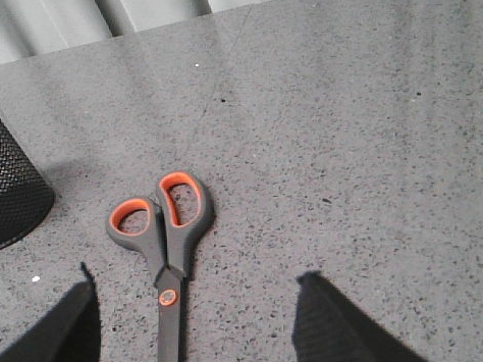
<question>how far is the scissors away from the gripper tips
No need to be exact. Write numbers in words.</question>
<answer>two hundred seventeen millimetres</answer>
